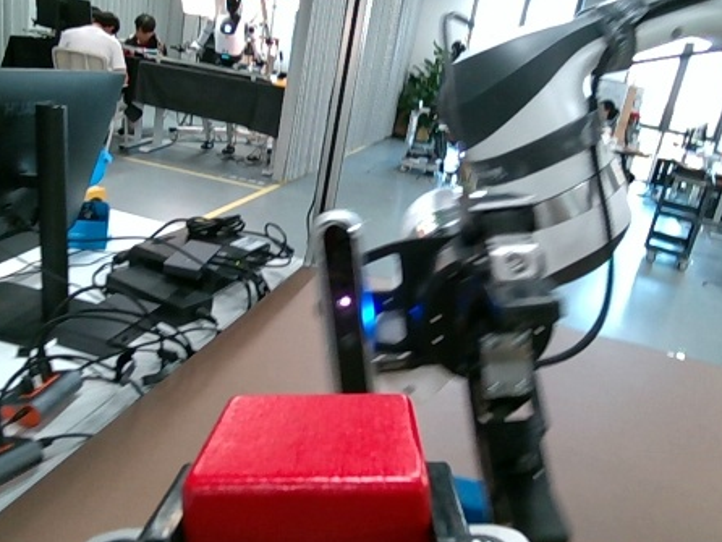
Prompt: In this photo, does the spot at pixel <528, 351> lie less than 20 cm from the point the shot was taken from? (Y/N)
Response: N

Prompt: Tell me the distance from the viewpoint to the spot at pixel <397, 478>. (in centimetres) Round it.
Response: 13 cm

Prompt: How much deeper does the spot at pixel <692, 526> sit in the image than the spot at pixel <617, 33>? (in centimetres) Round it.
Response: 39 cm

Prompt: How far is the spot at pixel <491, 290> from me, looking through this camera? (in centimetres) Round it.
Response: 37 cm

